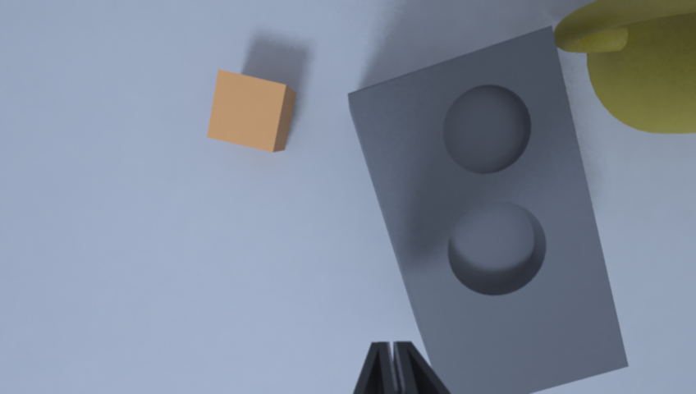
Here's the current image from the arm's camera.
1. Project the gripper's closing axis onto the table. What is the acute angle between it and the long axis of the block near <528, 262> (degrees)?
73
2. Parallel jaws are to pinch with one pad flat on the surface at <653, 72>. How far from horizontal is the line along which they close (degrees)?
0
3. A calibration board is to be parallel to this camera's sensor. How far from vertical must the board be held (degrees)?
81
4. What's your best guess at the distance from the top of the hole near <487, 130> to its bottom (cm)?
0.5
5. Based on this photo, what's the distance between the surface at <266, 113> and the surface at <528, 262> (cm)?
11.7
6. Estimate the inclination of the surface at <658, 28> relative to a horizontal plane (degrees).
90
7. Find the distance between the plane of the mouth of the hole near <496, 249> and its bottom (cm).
0.8
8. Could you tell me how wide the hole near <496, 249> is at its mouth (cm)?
3.2
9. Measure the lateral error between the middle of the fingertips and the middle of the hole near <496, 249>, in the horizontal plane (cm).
4.4
